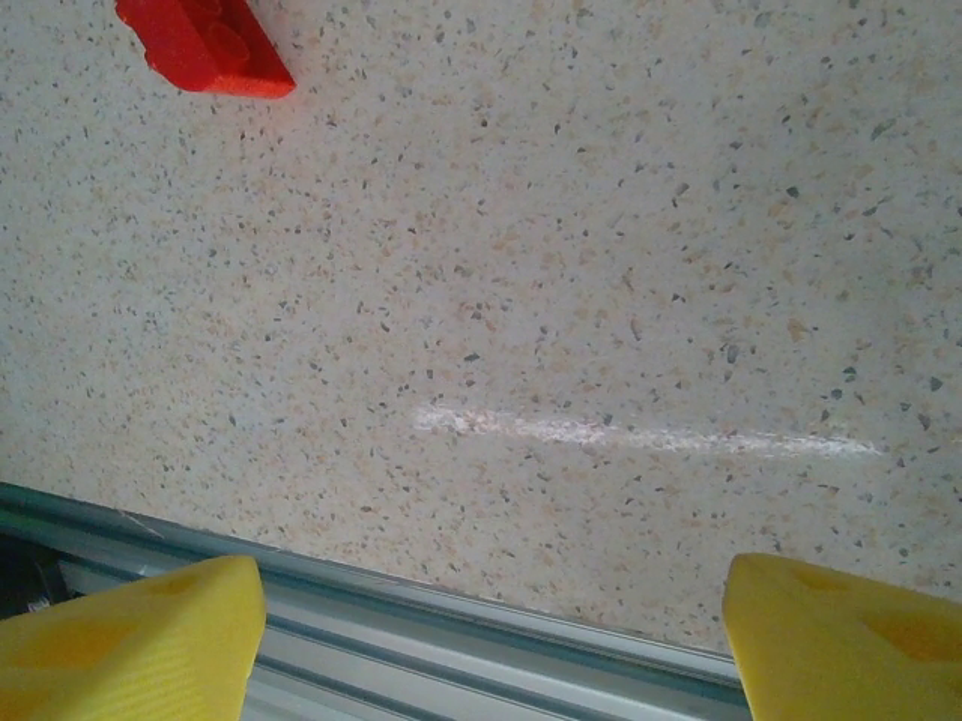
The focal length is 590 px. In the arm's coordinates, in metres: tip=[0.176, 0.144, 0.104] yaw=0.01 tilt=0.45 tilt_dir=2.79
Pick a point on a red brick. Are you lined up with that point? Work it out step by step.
Red brick: at (205, 45)
Where the gripper would land: (624, 392)
Error right in the image ≈ -0.117 m
Error up in the image ≈ 0.100 m
Image right, in the arm's axes = (cos(yaw), sin(yaw)) = (cos(0.01), sin(0.01)) = (1.000, 0.010)
Image up, in the arm's axes = (-sin(yaw), cos(yaw)) = (-0.010, 1.000)
Move = error right × image right + error up × image up = -0.117 × (1.000, 0.010) + 0.100 × (-0.010, 1.000) = (-0.118, 0.099) m
Goal = tip + move = (0.176, 0.144) + (-0.118, 0.099) = (0.058, 0.243) m
Distance to move = √((-0.118)² + 0.099²) = 0.154 m
Lined up (within 0.02 m)? 0.154 ≥ 0.02, so no
